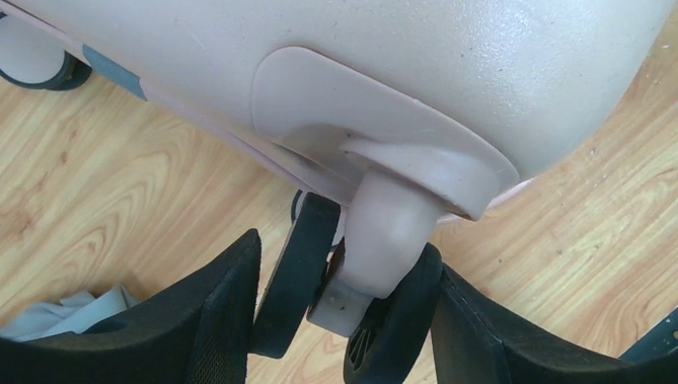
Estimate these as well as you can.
Is the camera more than 1.8 inches away from the spot at <216, 51>? Yes
distance the spot at <612, 53> and the spot at <528, 342>
(Unit: inches) Roughly 2.5 inches
From where this photo was taken, how far away is the spot at <84, 242> in inches? Roughly 14.8 inches
From the camera, how far is the spot at <482, 131> in inches? Roughly 3.8 inches
